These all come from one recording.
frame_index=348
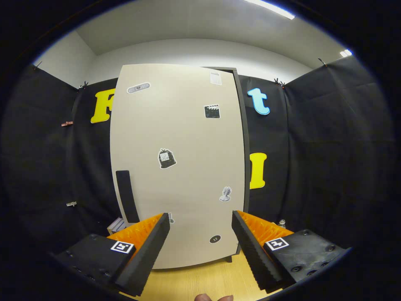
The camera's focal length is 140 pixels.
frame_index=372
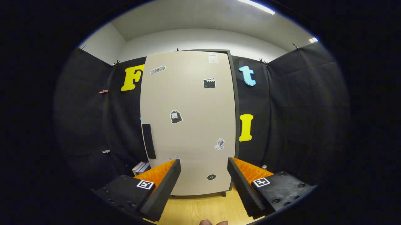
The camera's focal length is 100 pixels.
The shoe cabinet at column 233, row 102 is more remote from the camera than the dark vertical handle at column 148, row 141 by 56mm.
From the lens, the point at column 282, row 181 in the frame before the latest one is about 983mm away.
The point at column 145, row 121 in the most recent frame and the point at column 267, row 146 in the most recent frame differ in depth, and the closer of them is the point at column 145, row 121 in the most recent frame.
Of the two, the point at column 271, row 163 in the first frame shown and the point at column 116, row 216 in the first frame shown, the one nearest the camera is the point at column 116, row 216 in the first frame shown.
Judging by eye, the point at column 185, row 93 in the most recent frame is 320mm from the camera.
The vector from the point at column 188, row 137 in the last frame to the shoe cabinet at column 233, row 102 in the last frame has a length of 206mm.
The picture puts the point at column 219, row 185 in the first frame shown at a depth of 328mm.
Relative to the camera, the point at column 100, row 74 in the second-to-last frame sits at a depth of 774mm.
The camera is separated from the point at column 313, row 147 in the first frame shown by 751mm.
